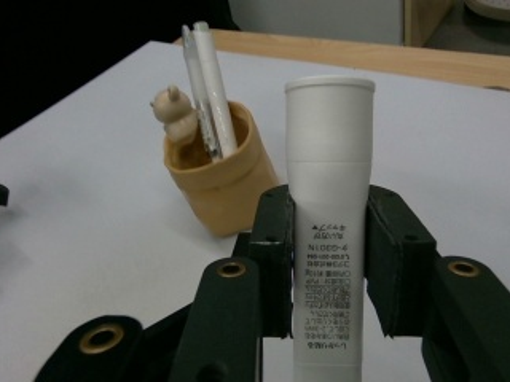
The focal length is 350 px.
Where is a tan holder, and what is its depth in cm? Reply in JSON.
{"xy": [223, 185], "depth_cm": 22.8}
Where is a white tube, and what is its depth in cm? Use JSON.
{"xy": [329, 99], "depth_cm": 8.4}
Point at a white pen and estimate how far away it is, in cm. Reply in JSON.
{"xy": [203, 35], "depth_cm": 24.7}
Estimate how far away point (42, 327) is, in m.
0.26
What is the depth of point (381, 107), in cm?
34.3
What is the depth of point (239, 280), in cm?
6.5
